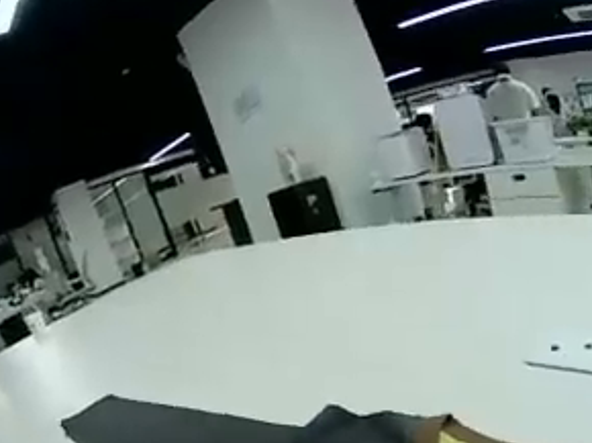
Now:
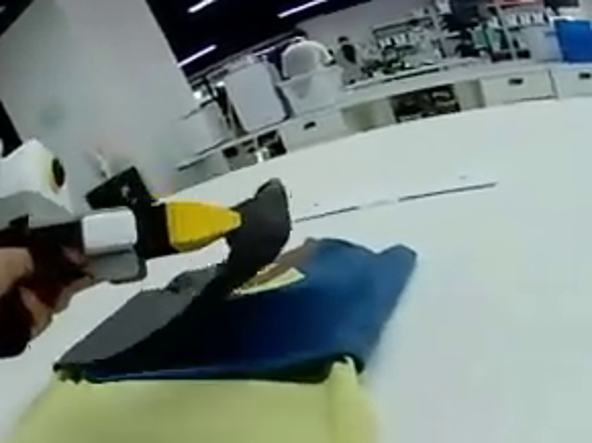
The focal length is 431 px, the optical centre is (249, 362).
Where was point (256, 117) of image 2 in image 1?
[461, 154]
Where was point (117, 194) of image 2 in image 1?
[301, 202]
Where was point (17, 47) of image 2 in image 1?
[216, 27]
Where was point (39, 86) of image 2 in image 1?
[236, 72]
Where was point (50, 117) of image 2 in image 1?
[245, 106]
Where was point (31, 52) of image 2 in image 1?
[230, 34]
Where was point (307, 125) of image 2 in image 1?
[516, 177]
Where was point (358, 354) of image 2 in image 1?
out of view
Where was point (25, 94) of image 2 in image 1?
[221, 78]
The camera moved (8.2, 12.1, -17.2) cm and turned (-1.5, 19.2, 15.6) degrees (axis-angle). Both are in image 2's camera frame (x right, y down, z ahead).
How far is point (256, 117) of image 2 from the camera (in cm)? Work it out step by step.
Match in image 1: (461, 154)
Lens distortion: too large to triangulate
Depth ≈ 225.3 cm
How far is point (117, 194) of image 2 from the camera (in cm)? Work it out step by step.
Match in image 1: (301, 202)
Lens distortion: too large to triangulate
Depth ≈ 257.3 cm
